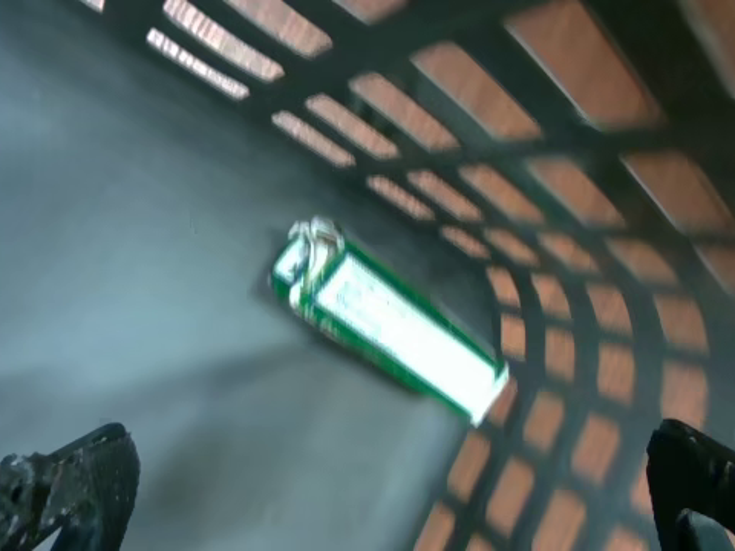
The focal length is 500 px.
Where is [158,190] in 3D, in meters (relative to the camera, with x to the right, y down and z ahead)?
(-0.065, -0.026, 0.158)

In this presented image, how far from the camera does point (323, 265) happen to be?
0.515 feet

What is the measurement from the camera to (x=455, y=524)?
20.3 centimetres

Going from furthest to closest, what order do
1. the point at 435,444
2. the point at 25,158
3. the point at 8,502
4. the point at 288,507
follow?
the point at 435,444 → the point at 288,507 → the point at 25,158 → the point at 8,502

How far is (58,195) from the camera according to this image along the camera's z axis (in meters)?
0.15

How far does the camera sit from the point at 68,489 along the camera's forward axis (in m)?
0.08

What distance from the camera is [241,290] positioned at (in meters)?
0.17

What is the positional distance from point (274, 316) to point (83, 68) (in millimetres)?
94

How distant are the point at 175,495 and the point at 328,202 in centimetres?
11.6

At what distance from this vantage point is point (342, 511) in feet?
0.68

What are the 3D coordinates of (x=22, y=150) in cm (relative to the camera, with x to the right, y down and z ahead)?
(-9.5, -3.4, 14.1)

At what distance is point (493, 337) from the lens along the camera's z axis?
217 millimetres

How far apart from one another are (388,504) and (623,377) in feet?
0.37

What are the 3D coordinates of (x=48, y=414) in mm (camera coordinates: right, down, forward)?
(-97, 42, 154)

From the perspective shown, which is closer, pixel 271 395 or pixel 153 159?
pixel 153 159

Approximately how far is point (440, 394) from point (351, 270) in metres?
0.06

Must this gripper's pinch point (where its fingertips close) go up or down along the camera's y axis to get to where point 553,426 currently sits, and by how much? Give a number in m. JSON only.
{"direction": "down", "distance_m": 0.025}

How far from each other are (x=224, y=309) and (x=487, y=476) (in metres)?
0.12

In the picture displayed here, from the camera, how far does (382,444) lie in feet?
0.69

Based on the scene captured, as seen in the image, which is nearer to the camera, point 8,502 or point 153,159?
point 8,502

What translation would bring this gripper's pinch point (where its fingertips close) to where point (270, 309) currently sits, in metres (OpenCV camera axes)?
(-0.039, -0.022, 0.084)

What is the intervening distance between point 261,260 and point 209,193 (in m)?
0.03

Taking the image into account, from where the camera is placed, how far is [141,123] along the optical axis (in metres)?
0.15

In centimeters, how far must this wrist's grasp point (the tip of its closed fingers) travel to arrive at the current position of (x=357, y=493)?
12.8

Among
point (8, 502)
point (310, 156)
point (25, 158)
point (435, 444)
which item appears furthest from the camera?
point (435, 444)

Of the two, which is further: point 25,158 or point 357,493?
point 357,493

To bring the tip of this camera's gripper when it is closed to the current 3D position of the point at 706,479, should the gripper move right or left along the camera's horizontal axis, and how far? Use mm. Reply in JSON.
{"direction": "right", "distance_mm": 48}
